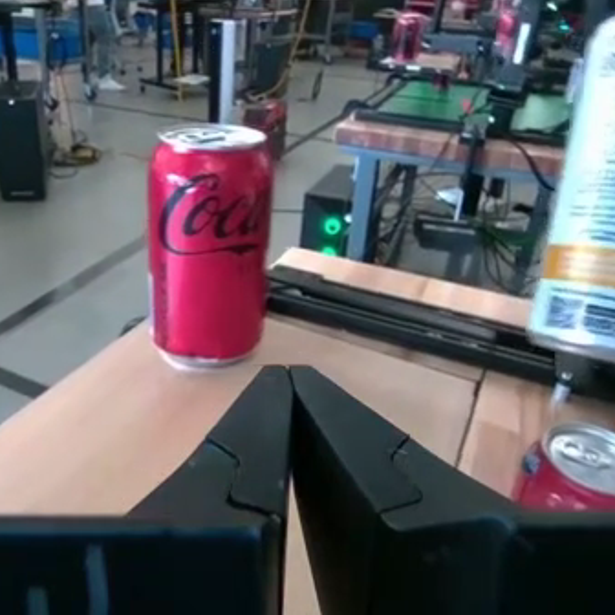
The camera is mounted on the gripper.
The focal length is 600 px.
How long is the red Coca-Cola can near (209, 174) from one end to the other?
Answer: about 13.0 cm
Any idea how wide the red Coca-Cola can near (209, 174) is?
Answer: about 6.2 cm
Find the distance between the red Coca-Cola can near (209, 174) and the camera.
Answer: about 28.5 cm
